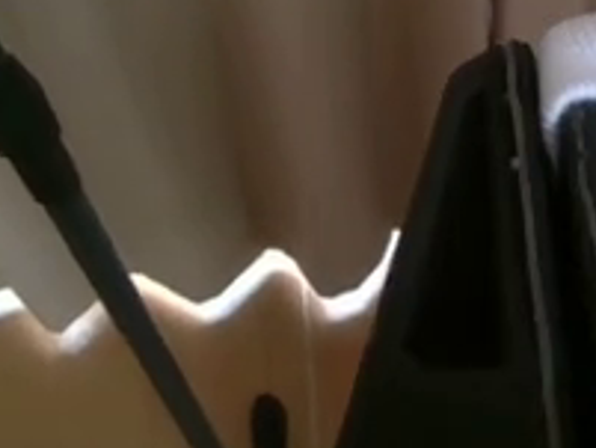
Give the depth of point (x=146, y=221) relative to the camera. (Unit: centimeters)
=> ~132.1 cm.
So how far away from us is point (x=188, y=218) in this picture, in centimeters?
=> ~131.9 cm.
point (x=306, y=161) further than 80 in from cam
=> No.
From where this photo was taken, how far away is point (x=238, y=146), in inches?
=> ~47.1 in.
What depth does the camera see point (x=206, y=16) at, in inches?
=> ~40.0 in.
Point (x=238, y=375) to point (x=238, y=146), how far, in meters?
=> ~0.333 m.
